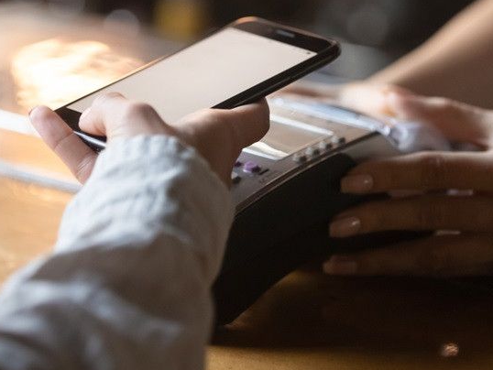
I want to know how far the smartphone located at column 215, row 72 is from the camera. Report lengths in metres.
About 0.684 m.

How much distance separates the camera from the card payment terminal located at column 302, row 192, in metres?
About 0.664 m.

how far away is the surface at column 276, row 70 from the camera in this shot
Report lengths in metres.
About 0.672 m.

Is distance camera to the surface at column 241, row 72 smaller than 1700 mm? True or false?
True.

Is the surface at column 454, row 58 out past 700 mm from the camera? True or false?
True.

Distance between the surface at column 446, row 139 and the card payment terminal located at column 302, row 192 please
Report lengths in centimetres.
About 9.7 cm.

